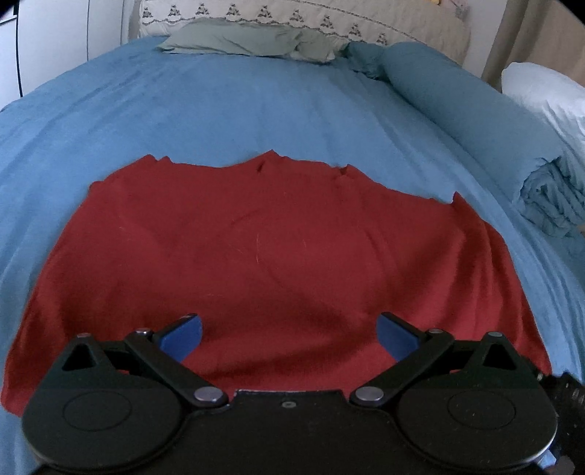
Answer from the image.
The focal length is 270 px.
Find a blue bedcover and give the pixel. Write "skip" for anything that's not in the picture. (256, 110)
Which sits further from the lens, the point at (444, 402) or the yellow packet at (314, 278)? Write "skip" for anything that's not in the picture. skip
